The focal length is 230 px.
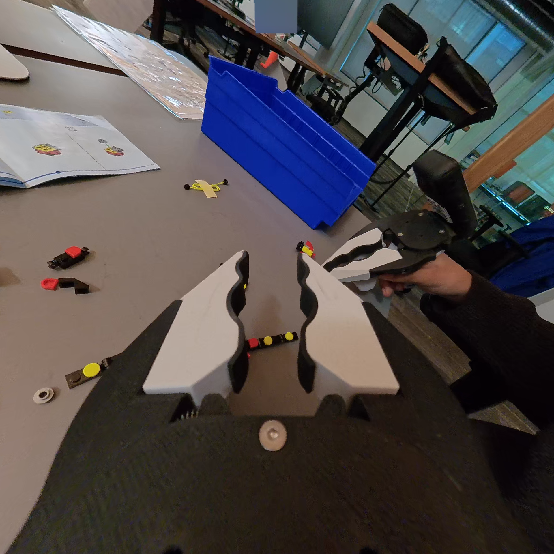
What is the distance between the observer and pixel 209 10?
1740mm

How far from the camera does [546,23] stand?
11.637 feet

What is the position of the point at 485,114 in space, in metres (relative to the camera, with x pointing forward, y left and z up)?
(1.101, -0.986, 0.770)

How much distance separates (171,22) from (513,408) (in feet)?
15.47

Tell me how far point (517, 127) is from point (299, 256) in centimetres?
289.4

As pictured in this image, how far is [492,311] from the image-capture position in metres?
0.29

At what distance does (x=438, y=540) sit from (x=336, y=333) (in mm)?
48

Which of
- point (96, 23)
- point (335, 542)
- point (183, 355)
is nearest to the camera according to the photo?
point (335, 542)

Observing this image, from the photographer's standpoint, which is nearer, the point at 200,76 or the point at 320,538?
the point at 320,538

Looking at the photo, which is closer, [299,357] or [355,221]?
[299,357]

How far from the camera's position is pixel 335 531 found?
38 mm

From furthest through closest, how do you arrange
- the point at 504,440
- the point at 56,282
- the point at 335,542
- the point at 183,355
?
1. the point at 504,440
2. the point at 56,282
3. the point at 183,355
4. the point at 335,542

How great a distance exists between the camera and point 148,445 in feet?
0.16

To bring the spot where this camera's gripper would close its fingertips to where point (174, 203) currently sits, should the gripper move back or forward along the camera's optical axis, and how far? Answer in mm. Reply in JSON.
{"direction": "forward", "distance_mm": 118}

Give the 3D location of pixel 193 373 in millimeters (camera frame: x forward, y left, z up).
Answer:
(67, 24, -28)

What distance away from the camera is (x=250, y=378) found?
193mm

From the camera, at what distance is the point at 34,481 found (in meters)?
0.11

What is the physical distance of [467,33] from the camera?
173.35 inches

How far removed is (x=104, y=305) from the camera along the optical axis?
0.562 feet

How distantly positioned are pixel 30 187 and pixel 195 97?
411mm

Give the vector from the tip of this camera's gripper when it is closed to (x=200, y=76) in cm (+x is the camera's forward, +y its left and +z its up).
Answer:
(42.4, 18.9, 48.4)

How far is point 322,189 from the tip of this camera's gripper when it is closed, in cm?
24.1

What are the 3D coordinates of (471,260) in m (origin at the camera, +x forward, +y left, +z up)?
(1.731, -1.445, 0.119)

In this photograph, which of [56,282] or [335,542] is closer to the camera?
[335,542]

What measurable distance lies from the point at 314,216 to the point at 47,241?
32.1cm

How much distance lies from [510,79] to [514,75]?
6.7cm

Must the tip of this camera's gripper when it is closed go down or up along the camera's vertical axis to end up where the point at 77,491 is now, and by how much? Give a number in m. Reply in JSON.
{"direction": "down", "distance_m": 0.056}
